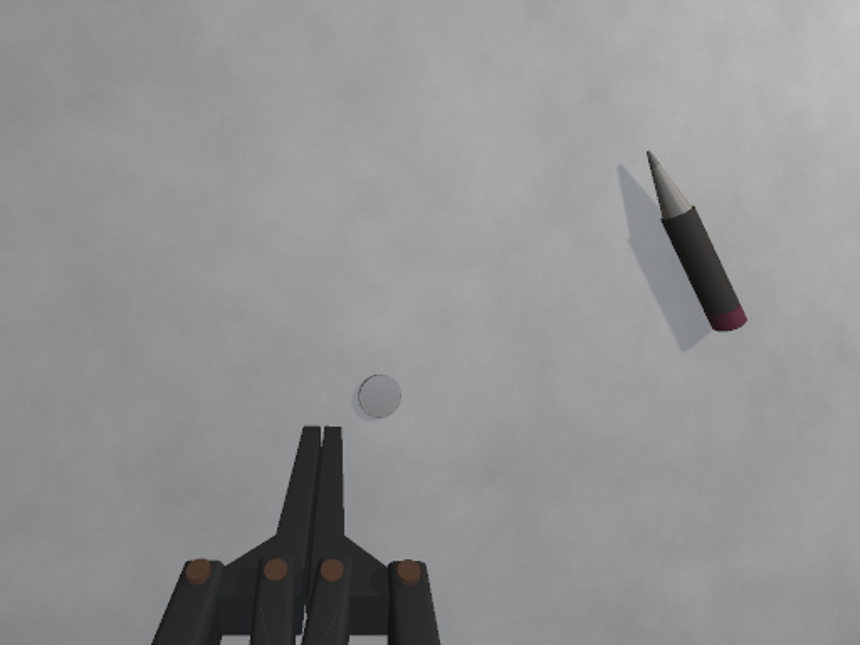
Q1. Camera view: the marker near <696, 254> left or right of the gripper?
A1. Looks like right.

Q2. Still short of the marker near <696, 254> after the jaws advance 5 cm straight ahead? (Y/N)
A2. Y.

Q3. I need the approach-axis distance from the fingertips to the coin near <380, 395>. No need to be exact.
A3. Around 7 cm forward.

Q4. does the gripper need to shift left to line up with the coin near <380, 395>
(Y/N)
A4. N.

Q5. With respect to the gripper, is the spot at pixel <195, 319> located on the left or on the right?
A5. The spot at pixel <195, 319>? left.

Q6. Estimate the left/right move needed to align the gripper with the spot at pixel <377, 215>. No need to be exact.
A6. From here, 2 cm to the right.

